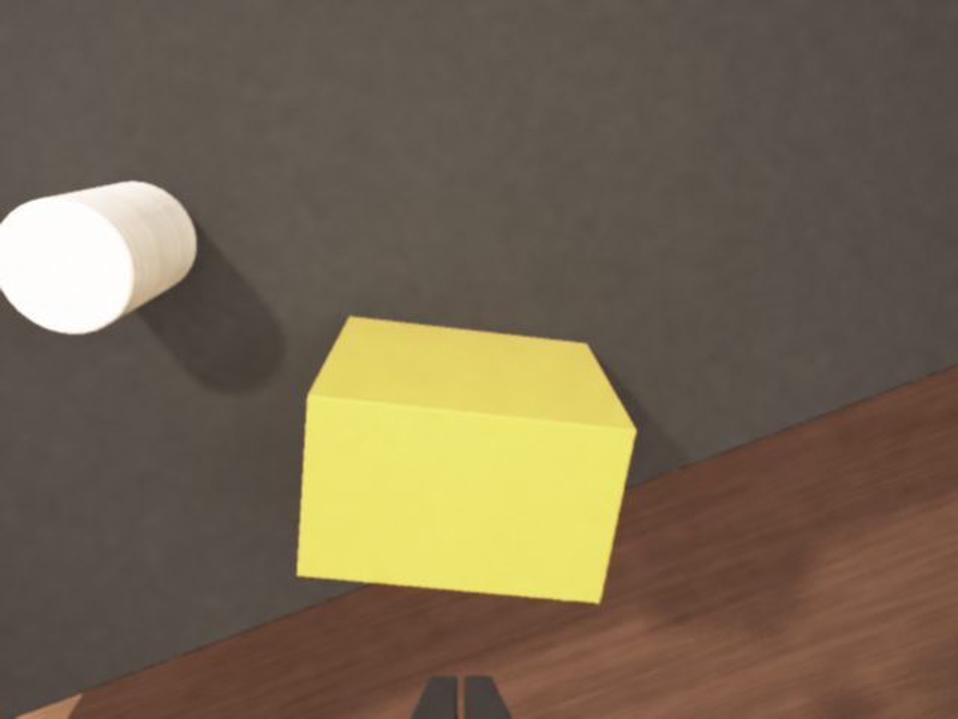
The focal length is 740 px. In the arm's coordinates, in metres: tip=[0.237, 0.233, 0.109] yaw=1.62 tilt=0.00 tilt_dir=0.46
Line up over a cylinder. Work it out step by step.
Cylinder: pixel (93, 255)
Spot straight below the gripper: (458, 422)
Gap right in the image ≈ -0.108 m
Gap up in the image ≈ 0.043 m
Image right, in the arm's axes = (cos(yaw), sin(yaw)) = (cos(1.62), sin(1.62)) = (-0.049, 0.999)
Image up, in the arm's axes = (-sin(yaw), cos(yaw)) = (-0.999, -0.049)
Move = gap right × image right + gap up × image up = -0.108 × (-0.049, 0.999) + 0.043 × (-0.999, -0.049) = (-0.038, -0.110) m
Goal = tip + move = (0.237, 0.233) + (-0.038, -0.110) = (0.199, 0.123) m
Length of the move = √((-0.038)² + (-0.110)²) = 0.116 m
Lined up before the move (within 0.02 m)? 0.116 ≥ 0.02, so no
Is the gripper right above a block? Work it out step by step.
Block: pixel (463, 463)
Spot straight below the gripper: (458, 422)
Gap right in the image ≈ 0.001 m
Gap up in the image ≈ -0.013 m
Image right, in the arm's axes = (cos(yaw), sin(yaw)) = (cos(1.62), sin(1.62)) = (-0.049, 0.999)
Image up, in the arm's axes = (-sin(yaw), cos(yaw)) = (-0.999, -0.049)
Move = gap right × image right + gap up × image up = 0.001 × (-0.049, 0.999) + (-0.013) × (-0.999, -0.049) = (0.013, 0.002) m
Goal = tip + move = (0.237, 0.233) + (0.013, 0.002) = (0.250, 0.235) m
Length of the move = √(0.013² + 0.002²) = 0.013 m
Lined up (within 0.02 m)? 0.013 < 0.02, so yes
